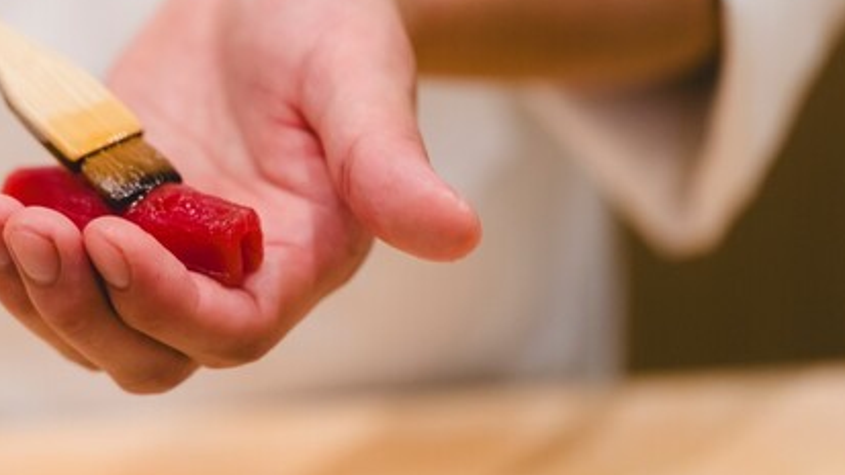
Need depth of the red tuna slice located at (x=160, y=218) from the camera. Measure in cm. 60.4
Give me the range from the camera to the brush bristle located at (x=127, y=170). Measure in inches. 24.4
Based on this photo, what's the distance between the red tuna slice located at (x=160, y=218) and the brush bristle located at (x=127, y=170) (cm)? 2.3
